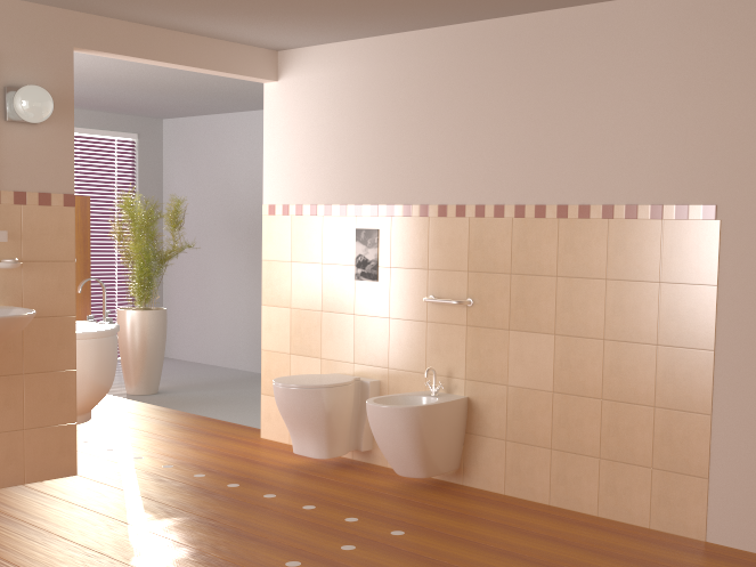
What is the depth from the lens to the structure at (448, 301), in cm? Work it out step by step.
Edges: (422, 299), (473, 303)
Actual size parallel to the image plane ≈ 25.1 cm
Size in pixels = √((473 - 422)² + (303 - 299)²) = 51 px
Focal length ≈ 1010 px
Depth = focal length · actual size / size in pixels = 1010 · 25.1 / 51 = 497.1 cm
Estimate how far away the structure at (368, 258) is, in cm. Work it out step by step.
Edges: (367, 228), (366, 280)
Actual size parallel to the image plane ≈ 27.7 cm
Size in pixels = √((367 - 366)² + (280 - 228)²) = 52 px
Depth = focal length · actual size / size in pixels = 1010 · 27.7 / 52 = 538.0 cm
